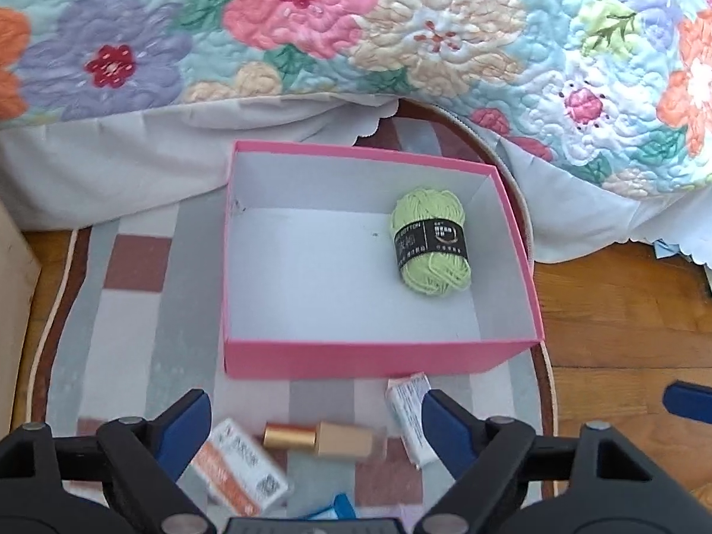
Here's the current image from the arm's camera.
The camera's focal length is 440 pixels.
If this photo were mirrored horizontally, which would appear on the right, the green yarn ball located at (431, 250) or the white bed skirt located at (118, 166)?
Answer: The white bed skirt
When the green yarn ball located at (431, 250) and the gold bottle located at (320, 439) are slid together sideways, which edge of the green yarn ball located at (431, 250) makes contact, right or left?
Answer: Left
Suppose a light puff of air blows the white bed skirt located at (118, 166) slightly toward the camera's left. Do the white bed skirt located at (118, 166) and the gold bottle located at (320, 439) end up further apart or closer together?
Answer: Further apart
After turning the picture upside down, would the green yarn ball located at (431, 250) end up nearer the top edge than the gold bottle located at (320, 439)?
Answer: No
